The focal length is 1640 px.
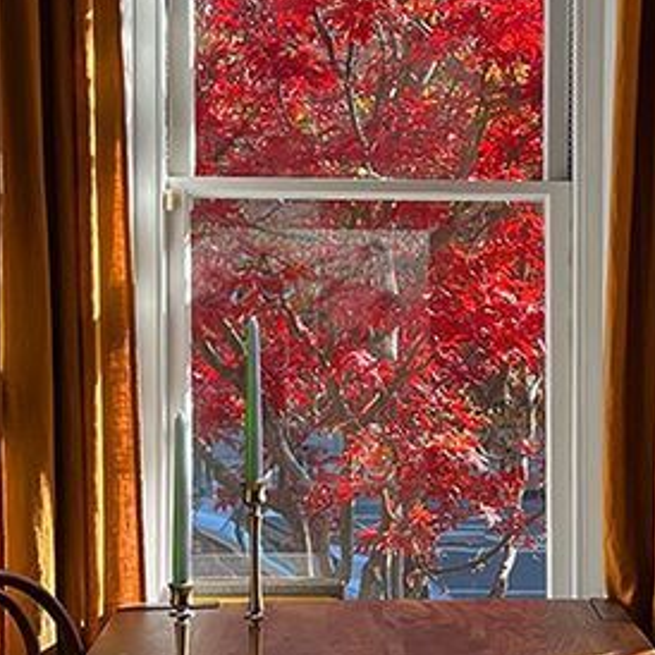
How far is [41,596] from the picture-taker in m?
2.60

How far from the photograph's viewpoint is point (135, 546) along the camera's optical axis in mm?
2949

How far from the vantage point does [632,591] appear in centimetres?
286

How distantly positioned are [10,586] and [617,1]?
1.42 m

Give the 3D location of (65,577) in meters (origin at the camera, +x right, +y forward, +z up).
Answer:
(-0.46, 2.91, -0.44)

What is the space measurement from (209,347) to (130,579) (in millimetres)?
484

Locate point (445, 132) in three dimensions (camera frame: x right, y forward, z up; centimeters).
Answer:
(23, 315, 37)

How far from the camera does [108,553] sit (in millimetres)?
2902

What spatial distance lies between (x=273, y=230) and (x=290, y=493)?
0.51 m

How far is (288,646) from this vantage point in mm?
2585

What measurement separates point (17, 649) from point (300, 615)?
0.49 metres

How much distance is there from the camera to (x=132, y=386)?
2.95 m

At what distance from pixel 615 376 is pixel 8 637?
1142mm

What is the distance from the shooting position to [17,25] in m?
2.85

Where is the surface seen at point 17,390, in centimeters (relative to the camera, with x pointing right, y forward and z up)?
(-53, 284, -11)

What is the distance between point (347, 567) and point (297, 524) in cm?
13

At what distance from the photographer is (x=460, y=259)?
10.3 ft

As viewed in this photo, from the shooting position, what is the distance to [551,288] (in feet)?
10.3
